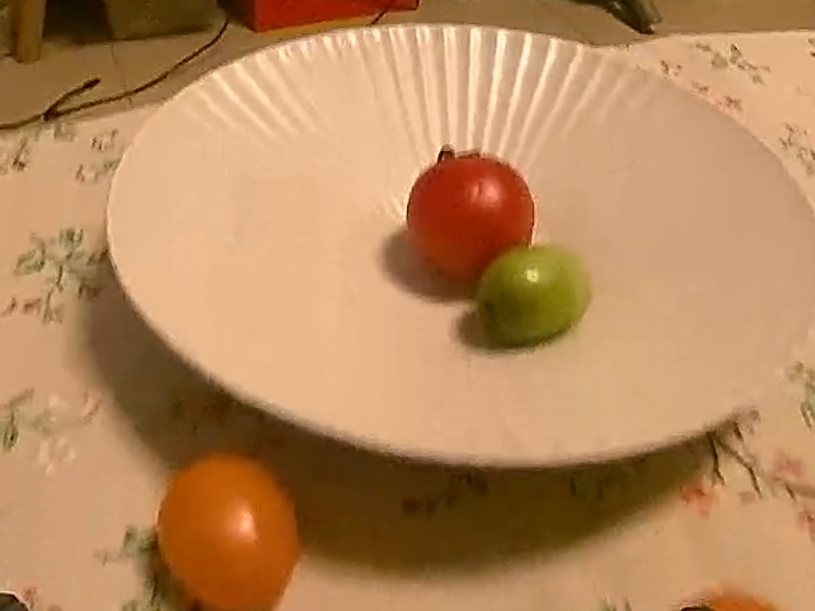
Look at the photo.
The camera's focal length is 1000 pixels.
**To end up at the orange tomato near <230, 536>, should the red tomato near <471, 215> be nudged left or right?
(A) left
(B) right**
A

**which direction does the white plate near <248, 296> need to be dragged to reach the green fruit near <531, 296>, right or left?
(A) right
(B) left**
A

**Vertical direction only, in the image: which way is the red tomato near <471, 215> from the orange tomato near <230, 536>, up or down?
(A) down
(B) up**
B

